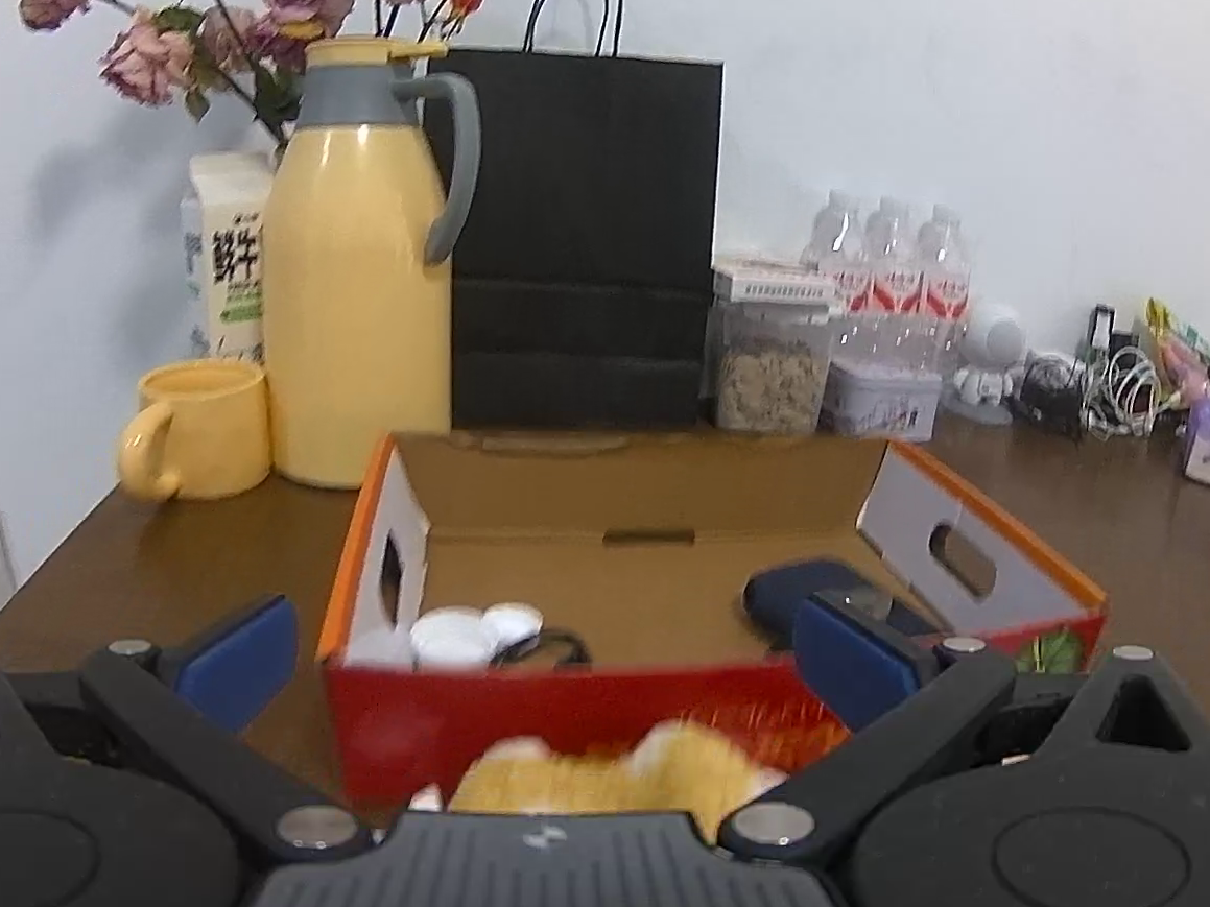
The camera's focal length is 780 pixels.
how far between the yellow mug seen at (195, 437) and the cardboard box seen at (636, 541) About 0.300 metres.
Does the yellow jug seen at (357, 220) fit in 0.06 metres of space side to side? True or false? False.
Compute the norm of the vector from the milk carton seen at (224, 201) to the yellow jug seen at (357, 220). About 0.143 metres.
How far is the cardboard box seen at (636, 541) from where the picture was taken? About 0.481 metres.
